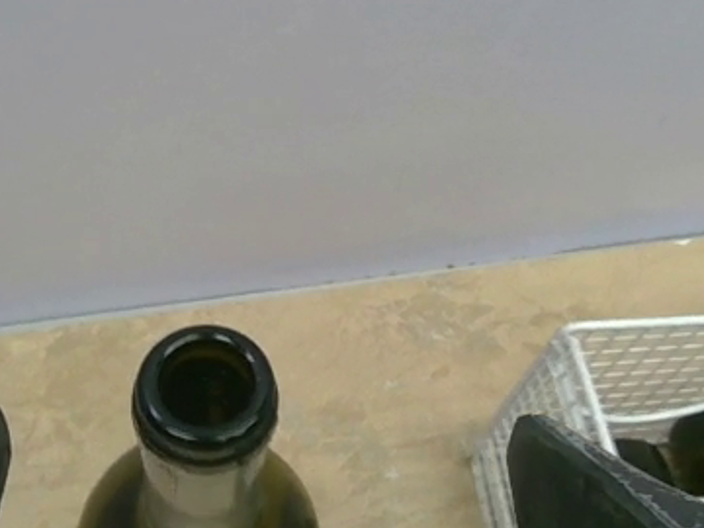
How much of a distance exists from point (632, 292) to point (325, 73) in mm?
280

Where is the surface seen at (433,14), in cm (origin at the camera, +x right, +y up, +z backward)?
(3.5, 11.1, -38.3)

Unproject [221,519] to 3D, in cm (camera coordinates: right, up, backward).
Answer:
(-3.0, -5.9, -19.1)

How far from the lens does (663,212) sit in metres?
0.580

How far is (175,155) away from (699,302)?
361 millimetres

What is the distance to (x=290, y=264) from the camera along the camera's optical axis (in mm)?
516

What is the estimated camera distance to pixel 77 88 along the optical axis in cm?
36.1

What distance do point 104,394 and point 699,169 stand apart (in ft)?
1.284

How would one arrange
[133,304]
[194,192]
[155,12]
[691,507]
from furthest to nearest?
[133,304] → [194,192] → [155,12] → [691,507]

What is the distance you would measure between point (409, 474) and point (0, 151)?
27.0 cm

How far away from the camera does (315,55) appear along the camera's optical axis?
0.383 m

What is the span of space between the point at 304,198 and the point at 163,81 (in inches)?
4.72

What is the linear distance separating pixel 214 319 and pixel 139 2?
0.707ft

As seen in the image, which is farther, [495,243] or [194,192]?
[495,243]

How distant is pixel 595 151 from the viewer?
504 mm

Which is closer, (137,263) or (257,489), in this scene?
(257,489)

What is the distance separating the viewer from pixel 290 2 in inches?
13.99

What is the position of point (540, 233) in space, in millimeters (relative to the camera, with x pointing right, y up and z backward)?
(122, 19, -561)

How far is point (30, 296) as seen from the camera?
0.473m

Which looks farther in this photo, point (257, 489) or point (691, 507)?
point (257, 489)

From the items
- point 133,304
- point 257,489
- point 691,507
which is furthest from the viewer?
point 133,304

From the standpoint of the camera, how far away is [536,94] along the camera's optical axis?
0.446 m

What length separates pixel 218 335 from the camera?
167 mm
